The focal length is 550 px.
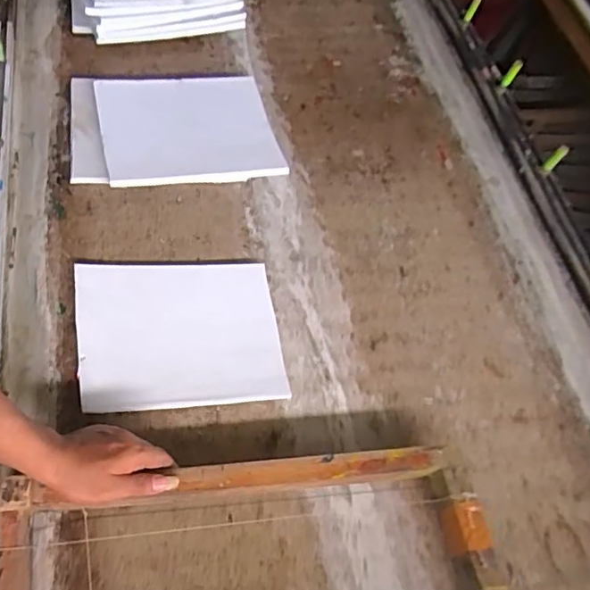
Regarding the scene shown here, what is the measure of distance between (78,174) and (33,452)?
17.93 inches

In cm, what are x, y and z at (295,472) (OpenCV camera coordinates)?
(-0.5, 19.3, 59.6)

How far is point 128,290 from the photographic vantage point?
0.695m

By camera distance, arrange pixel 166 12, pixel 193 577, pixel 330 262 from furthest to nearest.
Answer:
pixel 166 12 → pixel 330 262 → pixel 193 577

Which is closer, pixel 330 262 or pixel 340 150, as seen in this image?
pixel 330 262

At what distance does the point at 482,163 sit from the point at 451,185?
0.076 metres

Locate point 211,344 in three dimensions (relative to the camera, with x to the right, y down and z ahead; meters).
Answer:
(-0.111, 0.065, 0.683)

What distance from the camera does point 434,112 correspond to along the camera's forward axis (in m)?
1.032

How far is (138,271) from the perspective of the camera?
28.46 inches

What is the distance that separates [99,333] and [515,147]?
0.719 m

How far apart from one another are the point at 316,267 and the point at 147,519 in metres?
0.416

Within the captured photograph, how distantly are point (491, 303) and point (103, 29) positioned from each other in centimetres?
73.3

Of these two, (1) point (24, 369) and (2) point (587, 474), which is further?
(2) point (587, 474)

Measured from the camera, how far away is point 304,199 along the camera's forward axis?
34.58 inches

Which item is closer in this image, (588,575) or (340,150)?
(588,575)

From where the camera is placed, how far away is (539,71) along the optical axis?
1.838 metres

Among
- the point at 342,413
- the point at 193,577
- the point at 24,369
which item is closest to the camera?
the point at 193,577

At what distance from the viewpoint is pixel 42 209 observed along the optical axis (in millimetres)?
746

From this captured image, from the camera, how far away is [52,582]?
516 mm

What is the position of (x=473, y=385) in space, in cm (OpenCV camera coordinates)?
(21.8, 12.2, 78.0)

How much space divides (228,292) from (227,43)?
51.3 cm

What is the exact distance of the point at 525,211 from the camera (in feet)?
3.158

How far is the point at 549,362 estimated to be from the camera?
0.811 metres
